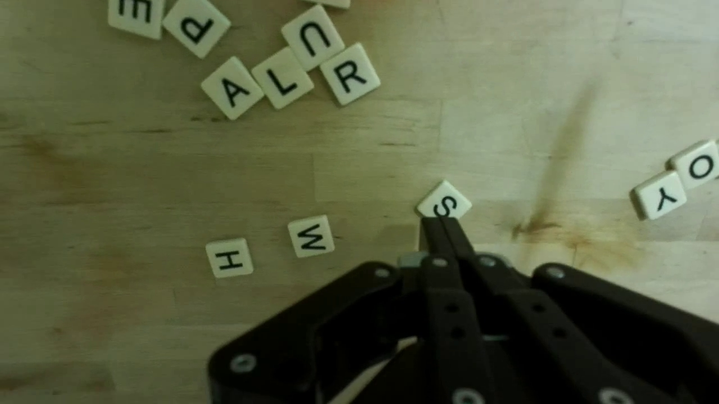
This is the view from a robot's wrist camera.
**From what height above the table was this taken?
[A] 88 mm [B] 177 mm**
B

